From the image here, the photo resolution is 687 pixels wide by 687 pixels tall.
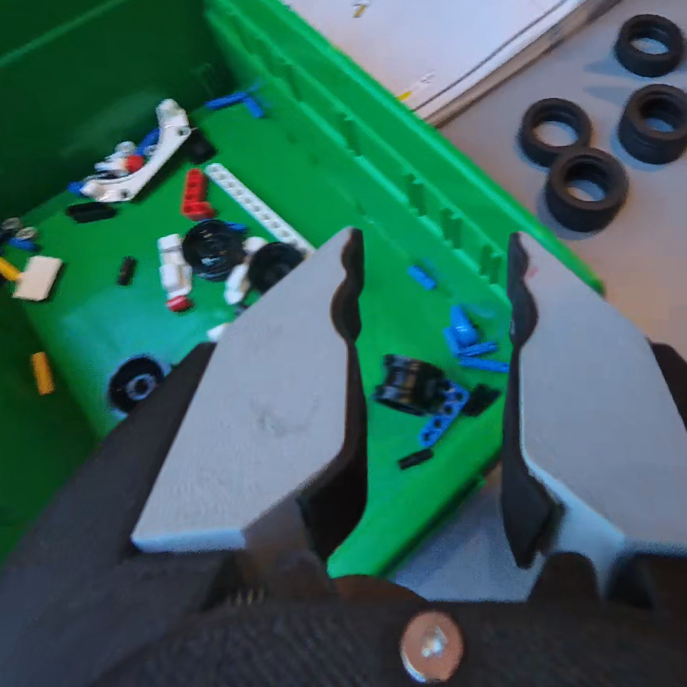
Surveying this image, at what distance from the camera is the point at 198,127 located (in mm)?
331

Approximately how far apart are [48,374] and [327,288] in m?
0.23

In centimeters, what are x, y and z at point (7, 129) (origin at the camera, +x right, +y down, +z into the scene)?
(-16.8, -11.3, 29.3)

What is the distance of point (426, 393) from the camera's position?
0.23 m

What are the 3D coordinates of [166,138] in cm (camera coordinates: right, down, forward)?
(-9.9, -12.2, 31.6)

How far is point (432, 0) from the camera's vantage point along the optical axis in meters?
0.31

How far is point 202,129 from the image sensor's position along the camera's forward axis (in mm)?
330

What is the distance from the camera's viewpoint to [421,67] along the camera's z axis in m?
0.30

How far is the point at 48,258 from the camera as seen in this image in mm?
312

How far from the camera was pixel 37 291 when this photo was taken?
0.31m

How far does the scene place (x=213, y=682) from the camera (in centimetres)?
5.4

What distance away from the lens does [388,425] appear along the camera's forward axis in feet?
0.83

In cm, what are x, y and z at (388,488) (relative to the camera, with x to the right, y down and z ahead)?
(2.4, 6.4, 24.5)

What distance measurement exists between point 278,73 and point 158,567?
25.7 cm
